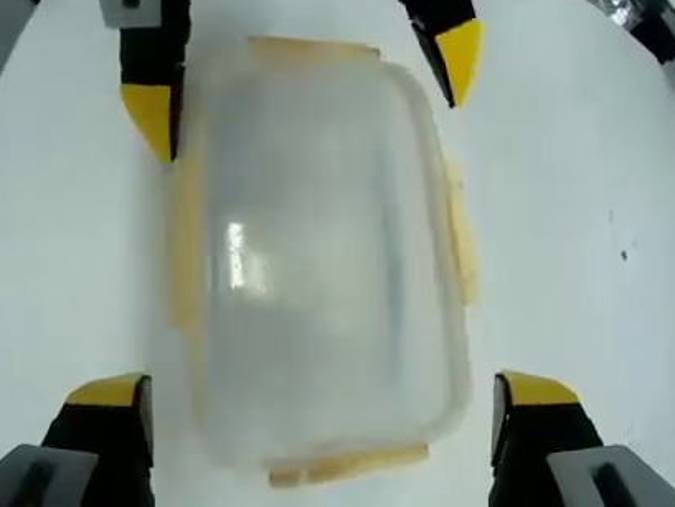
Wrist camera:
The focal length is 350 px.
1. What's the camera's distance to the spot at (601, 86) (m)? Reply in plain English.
Along the camera's viewing axis, the spot at (601, 86) is 0.345 m out.
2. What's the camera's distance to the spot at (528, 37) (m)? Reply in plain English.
Along the camera's viewing axis, the spot at (528, 37) is 0.309 m out.
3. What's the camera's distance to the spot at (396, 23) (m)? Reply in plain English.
Along the camera's viewing axis, the spot at (396, 23) is 0.250 m out.
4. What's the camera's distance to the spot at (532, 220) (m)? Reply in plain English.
Along the camera's viewing axis, the spot at (532, 220) is 0.250 m out.
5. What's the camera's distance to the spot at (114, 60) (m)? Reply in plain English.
Along the camera's viewing axis, the spot at (114, 60) is 0.181 m out.
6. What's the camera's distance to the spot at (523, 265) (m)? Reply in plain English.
Along the camera's viewing axis, the spot at (523, 265) is 0.240 m out.
